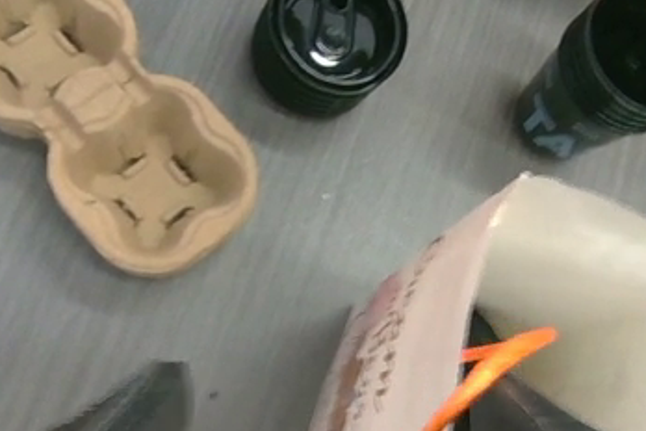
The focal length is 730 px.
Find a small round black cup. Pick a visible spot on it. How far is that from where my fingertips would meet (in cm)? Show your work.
Where the fingertips would meet: at (328, 375), depth: about 14.9 cm
Small round black cup: at (329, 36), depth: about 46.2 cm
Forward = object depth - fingertip depth = 46.2 - 14.9 = 31.3 cm
Right of the fingertips: about -0.7 cm
Down from the fingertips: about -17.7 cm
Straight-line distance = sqrt(forward^2 + right^2 + down^2) = sqrt(31.3^2 + (-0.7)^2 + (-17.7)^2) = 36.0 cm
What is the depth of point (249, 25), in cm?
51.6
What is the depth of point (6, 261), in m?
0.448
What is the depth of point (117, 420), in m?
0.106
